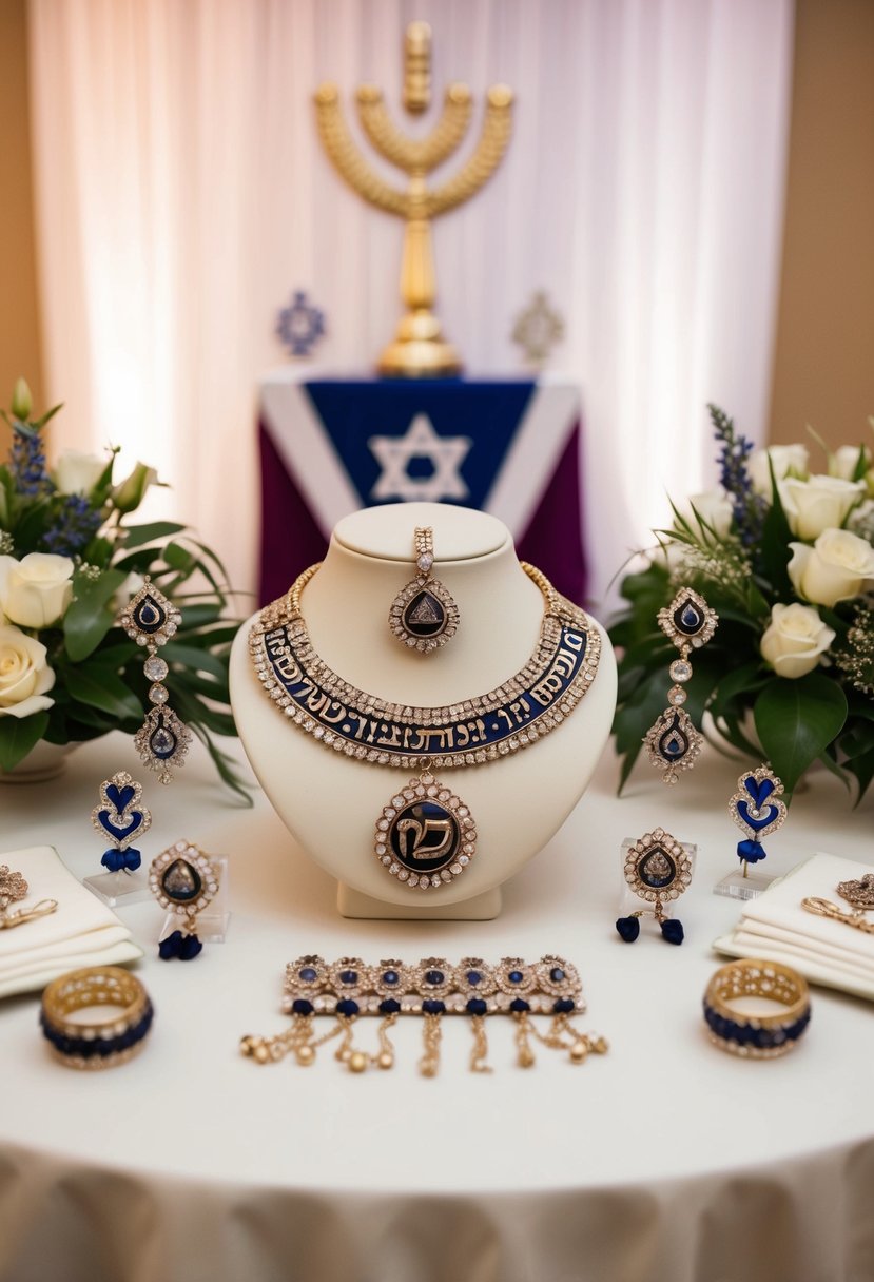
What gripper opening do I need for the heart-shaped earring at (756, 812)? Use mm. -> About 34 millimetres
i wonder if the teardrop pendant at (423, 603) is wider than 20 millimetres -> Yes
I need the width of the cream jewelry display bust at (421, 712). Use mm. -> About 215 millimetres
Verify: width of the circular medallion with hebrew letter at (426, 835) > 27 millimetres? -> Yes
